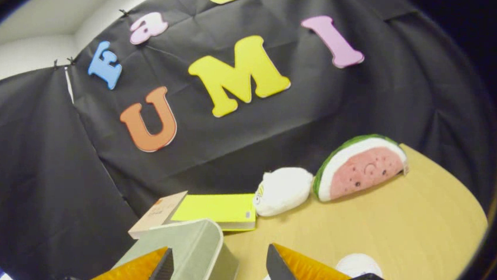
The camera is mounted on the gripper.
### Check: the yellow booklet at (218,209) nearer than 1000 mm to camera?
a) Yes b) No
a)

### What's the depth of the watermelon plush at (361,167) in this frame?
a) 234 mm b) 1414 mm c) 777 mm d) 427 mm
d)

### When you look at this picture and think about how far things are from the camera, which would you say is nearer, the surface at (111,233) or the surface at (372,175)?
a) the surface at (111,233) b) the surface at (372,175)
b)

